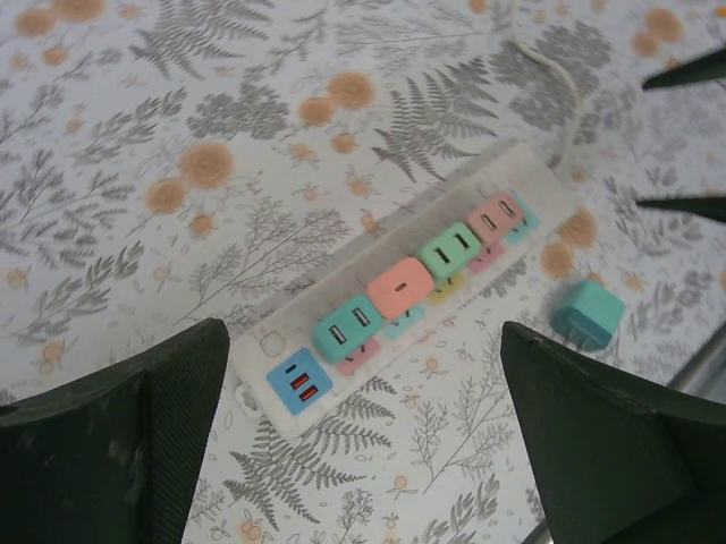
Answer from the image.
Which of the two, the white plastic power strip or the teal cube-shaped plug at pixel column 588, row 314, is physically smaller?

teal cube-shaped plug

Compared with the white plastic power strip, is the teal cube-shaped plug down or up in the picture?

down

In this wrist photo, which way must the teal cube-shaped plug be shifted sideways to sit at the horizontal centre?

left

